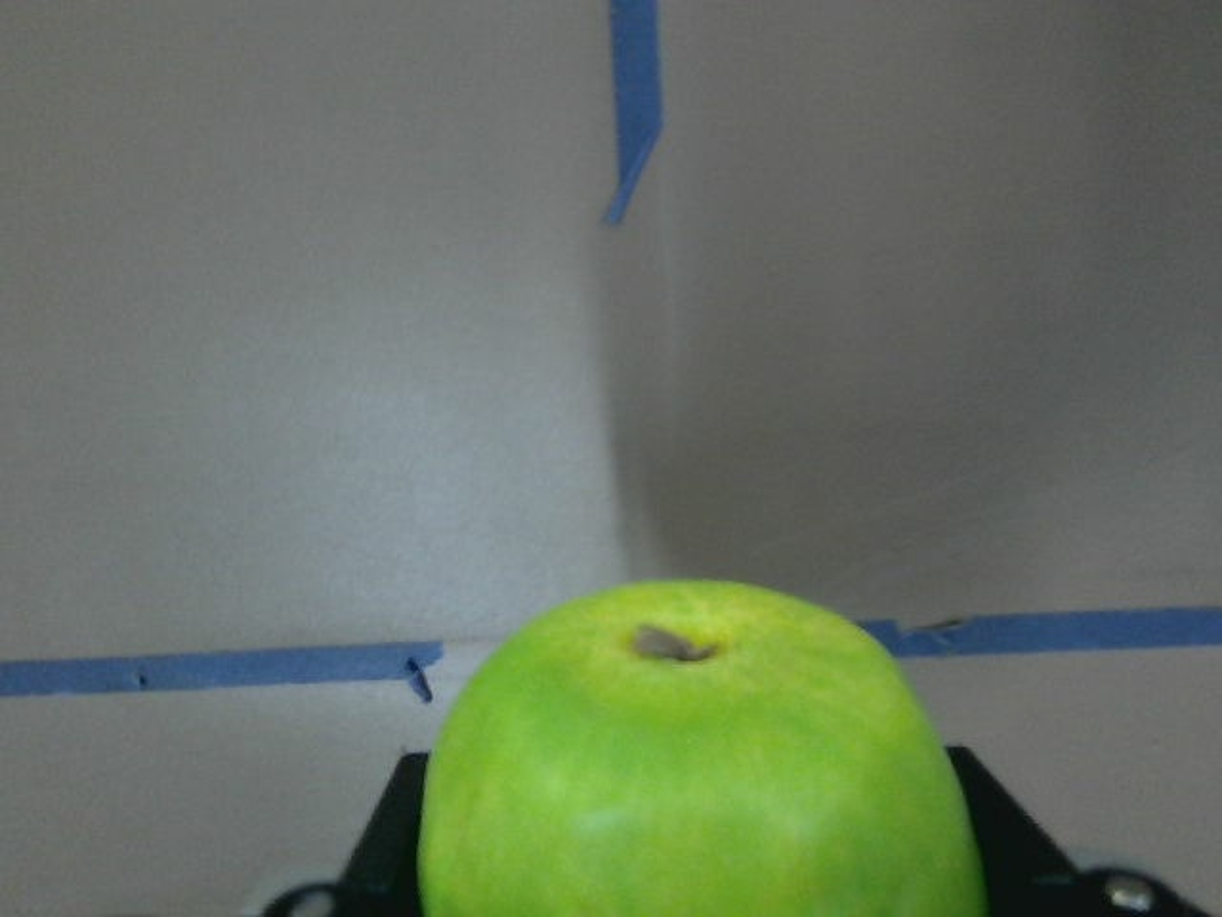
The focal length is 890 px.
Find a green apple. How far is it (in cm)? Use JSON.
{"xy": [673, 749], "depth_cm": 12.3}
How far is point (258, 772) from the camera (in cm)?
23.2
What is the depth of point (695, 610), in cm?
15.7
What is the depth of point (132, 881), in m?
0.245
